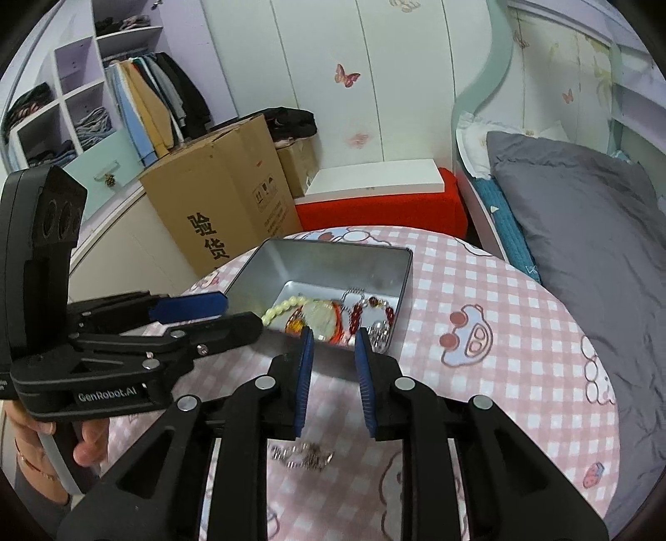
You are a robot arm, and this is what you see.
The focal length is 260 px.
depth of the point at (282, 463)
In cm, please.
15.3cm.

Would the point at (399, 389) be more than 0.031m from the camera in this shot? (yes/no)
Yes

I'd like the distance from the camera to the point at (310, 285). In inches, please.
It's roughly 10.9in from the lens.

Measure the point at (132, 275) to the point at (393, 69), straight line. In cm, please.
Best guess: 140.3cm.

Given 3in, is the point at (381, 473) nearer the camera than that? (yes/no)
No

